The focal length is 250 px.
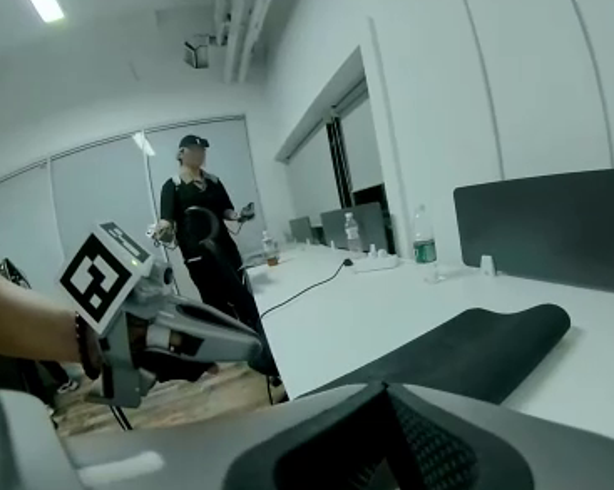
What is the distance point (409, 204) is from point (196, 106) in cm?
292.6

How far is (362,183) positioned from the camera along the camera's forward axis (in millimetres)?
1665

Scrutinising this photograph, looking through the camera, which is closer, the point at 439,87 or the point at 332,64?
the point at 439,87

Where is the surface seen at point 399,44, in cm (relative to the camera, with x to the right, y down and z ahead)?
(29.8, -79.1, 80.6)

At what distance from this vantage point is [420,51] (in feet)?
2.358

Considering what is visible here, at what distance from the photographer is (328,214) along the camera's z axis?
1651 millimetres

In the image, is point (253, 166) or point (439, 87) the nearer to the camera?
point (439, 87)

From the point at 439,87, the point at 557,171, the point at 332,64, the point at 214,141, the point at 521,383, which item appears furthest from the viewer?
the point at 214,141

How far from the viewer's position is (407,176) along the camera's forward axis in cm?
94.7

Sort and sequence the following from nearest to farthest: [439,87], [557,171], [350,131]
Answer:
[557,171] < [439,87] < [350,131]

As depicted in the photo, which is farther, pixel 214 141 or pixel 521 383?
pixel 214 141

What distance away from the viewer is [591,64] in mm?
254

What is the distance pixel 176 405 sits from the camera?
1662 millimetres

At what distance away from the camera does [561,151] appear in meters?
0.381

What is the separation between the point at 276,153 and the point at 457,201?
2517mm

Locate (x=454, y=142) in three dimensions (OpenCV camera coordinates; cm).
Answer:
(45.1, -34.3, 69.3)

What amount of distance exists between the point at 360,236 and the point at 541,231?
33.57 inches

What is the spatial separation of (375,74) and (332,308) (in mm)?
967

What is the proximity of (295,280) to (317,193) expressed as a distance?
4.617 feet

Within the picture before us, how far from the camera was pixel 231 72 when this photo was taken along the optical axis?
269.2cm

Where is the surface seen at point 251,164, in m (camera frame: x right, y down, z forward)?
(-0.671, -0.938, 3.057)

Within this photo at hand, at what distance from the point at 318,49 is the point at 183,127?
2040mm

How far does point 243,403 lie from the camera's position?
149.4cm
